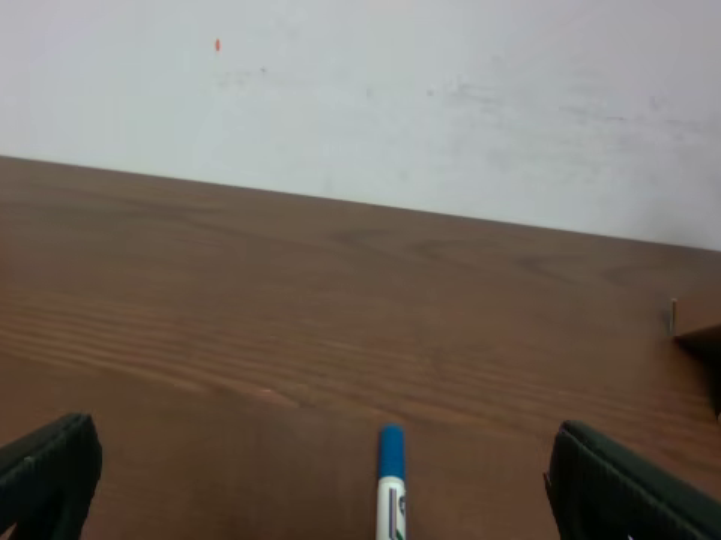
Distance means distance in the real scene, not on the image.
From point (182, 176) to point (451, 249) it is 354mm.
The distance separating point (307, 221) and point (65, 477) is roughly 490mm.
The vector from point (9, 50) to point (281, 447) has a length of 587mm.
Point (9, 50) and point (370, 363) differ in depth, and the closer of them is point (370, 363).
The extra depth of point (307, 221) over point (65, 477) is 481mm.
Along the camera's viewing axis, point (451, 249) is 544mm out.
